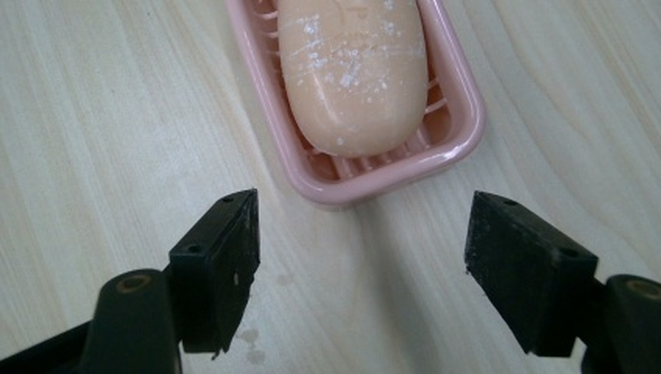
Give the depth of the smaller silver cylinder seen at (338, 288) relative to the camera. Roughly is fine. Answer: I can't spot any smaller silver cylinder.
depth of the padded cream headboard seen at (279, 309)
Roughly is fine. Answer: I'd need a view that shows the padded cream headboard, and this one doesn't.
Measure the pink soap dish seen at (459, 117) to the spot at pixel (390, 175), straight line. Roughly is fine. Answer: They're about 4cm apart.
